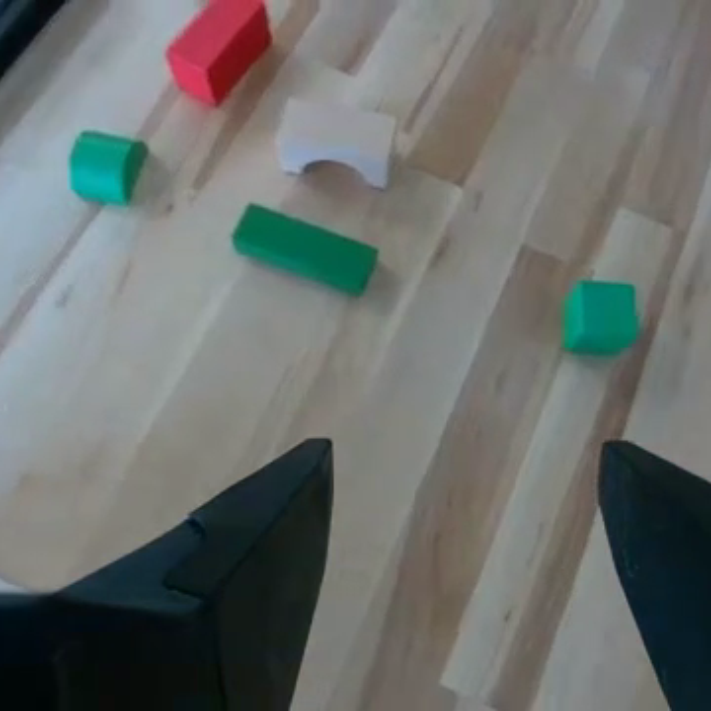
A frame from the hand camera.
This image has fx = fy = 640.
Trimming the image upward from its lower edge, which of the red block at (220, 48) or the green cube at (601, 315) is the first to be trimmed off?
1) the red block
2) the green cube
Answer: 2)
Which way would a fan aimed from the green bar at the green cube at (601, 315) push the air, right or left as seen by the camera?
1) right
2) left
Answer: 1)
Which side edge of the image is the green cube at (601, 315) not nearer to than the green bar, left or right?
1) right
2) left
Answer: 2)
